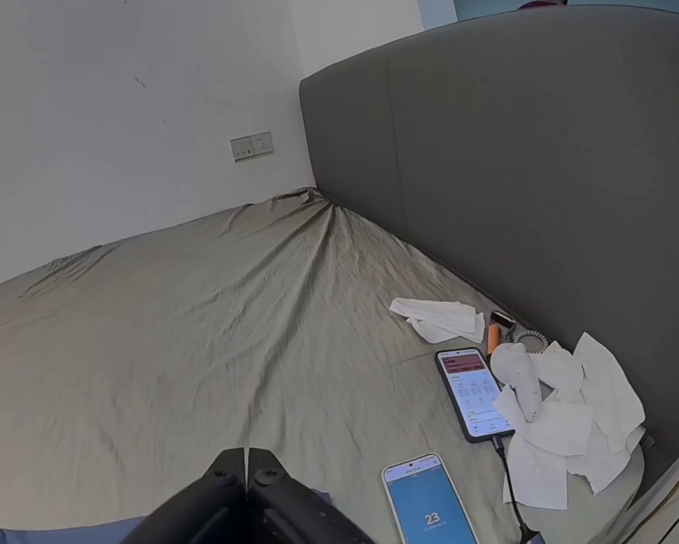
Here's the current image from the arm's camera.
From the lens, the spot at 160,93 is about 1.098 m away.
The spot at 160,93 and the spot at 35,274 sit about 0.982 m from each other.
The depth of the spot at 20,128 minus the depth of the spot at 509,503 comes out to 0.580 m.
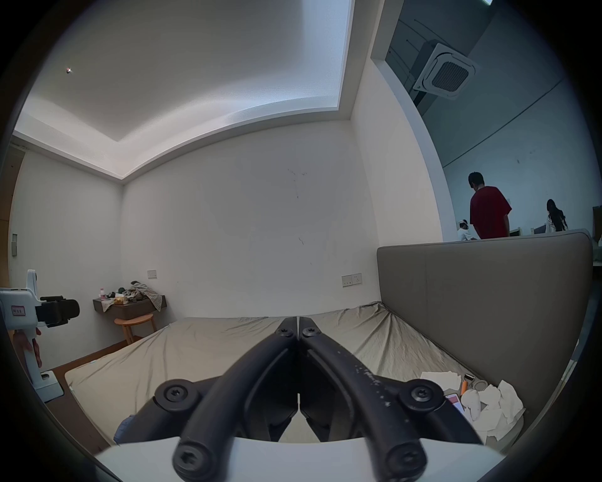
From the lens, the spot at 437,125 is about 3.827 m away.
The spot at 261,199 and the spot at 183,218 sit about 0.899 m from each other.
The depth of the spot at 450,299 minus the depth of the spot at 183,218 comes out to -1.093 m.
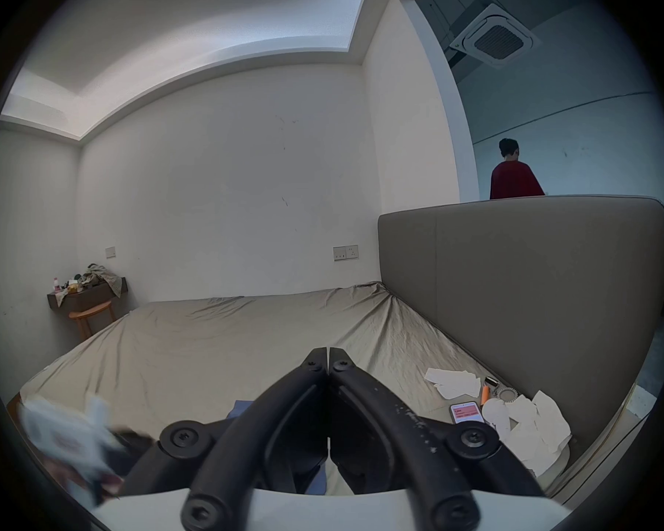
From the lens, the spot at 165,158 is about 1.190 m away.
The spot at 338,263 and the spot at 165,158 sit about 1.664 m from each other.
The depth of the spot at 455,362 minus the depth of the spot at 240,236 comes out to -0.818 m.
